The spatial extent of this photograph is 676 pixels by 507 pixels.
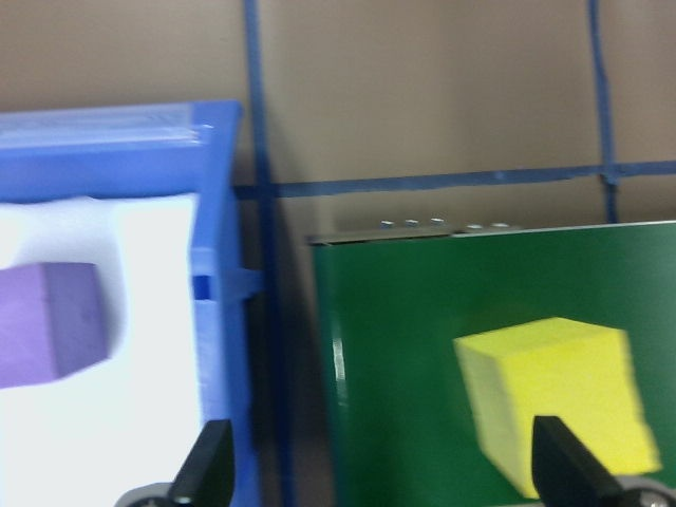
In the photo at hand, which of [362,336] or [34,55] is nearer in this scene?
[362,336]

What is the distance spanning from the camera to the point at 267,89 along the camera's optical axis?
13.34 inches

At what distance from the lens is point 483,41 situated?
0.343 meters

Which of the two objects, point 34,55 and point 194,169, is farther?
point 34,55

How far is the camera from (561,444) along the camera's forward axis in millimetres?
122

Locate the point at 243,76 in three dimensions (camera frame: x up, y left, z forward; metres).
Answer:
(0.123, 0.068, 0.338)

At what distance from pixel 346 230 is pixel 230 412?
0.536ft

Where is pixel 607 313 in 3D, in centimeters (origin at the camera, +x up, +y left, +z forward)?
(-3.3, -14.7, 27.1)

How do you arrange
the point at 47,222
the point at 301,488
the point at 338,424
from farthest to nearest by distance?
1. the point at 301,488
2. the point at 47,222
3. the point at 338,424

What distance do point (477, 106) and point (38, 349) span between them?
1.001 feet

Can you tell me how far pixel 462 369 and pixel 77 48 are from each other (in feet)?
1.083

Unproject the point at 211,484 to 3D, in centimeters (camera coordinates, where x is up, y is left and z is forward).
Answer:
(-5.7, 3.2, 12.0)

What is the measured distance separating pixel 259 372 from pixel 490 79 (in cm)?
25.9

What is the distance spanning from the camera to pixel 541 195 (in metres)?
0.341

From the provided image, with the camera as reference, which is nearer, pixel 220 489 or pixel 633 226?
pixel 220 489

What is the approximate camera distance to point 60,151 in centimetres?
27.0

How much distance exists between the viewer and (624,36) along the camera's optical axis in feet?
1.131

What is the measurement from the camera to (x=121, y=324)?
303 millimetres

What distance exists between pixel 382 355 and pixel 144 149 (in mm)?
175

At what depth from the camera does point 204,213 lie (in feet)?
0.710

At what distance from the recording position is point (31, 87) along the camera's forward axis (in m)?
0.336

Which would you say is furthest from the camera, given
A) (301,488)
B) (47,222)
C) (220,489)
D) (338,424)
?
(301,488)

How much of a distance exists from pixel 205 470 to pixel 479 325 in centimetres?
18.8
